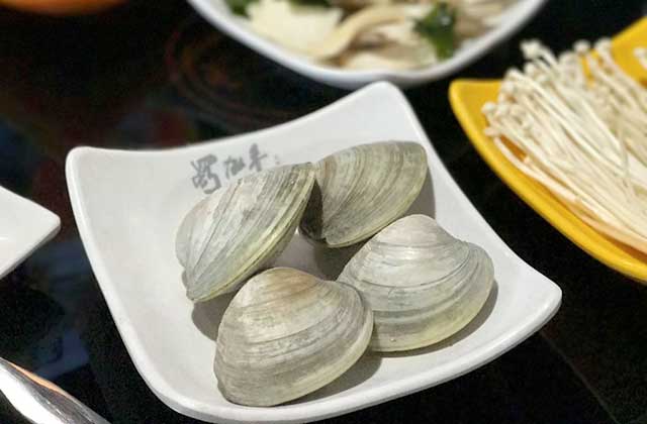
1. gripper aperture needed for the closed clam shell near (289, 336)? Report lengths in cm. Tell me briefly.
Around 6.2 cm across.
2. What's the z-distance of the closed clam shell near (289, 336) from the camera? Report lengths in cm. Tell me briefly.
45.5 cm, roughly.
